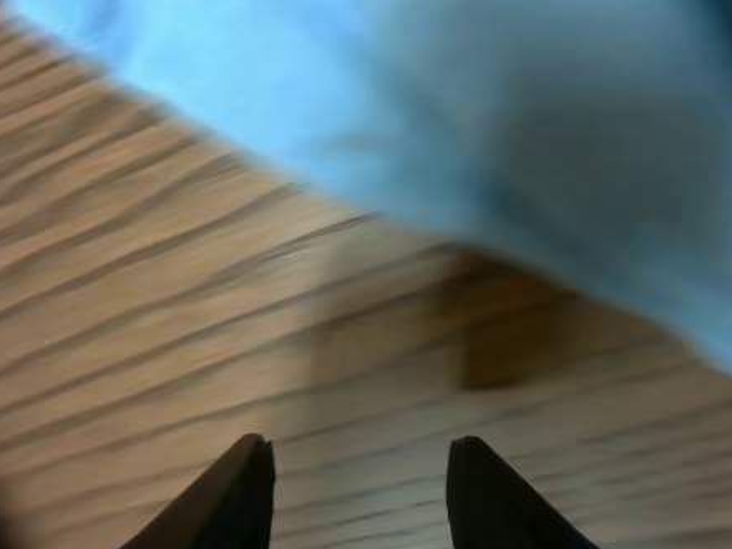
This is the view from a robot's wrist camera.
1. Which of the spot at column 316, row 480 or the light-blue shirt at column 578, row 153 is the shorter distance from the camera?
The light-blue shirt at column 578, row 153.
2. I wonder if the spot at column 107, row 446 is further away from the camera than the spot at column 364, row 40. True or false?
True.
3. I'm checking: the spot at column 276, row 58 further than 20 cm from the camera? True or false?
False.
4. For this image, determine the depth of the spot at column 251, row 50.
10.2 cm.
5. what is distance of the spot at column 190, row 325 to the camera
11.9 cm.
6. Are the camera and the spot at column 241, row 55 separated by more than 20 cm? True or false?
False.
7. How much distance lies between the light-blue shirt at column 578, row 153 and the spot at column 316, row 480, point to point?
8.8 cm.
